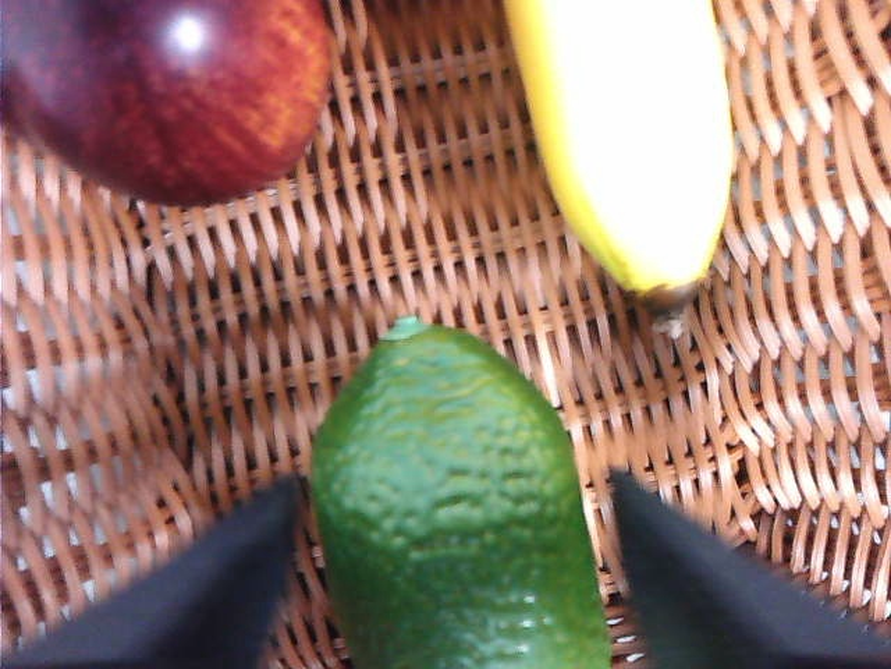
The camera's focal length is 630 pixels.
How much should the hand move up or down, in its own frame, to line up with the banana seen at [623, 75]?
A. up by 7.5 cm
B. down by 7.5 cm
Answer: A
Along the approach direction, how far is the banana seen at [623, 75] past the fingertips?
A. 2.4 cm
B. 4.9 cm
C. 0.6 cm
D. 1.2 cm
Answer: A
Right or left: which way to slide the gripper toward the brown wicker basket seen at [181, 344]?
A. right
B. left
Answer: B
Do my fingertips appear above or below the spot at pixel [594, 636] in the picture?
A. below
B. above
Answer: B
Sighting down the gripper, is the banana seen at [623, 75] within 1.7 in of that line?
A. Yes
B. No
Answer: B
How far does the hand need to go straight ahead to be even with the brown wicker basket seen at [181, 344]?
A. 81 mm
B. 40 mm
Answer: B
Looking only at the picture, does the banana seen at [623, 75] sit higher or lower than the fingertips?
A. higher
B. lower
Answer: A
